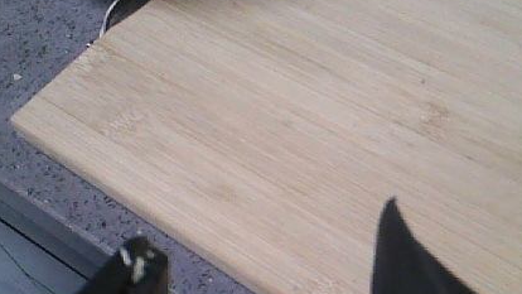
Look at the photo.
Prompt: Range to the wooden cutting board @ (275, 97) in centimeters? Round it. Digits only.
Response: 33

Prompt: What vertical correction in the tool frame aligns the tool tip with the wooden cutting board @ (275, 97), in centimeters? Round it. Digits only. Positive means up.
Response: -4

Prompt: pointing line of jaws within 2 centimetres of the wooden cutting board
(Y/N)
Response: N

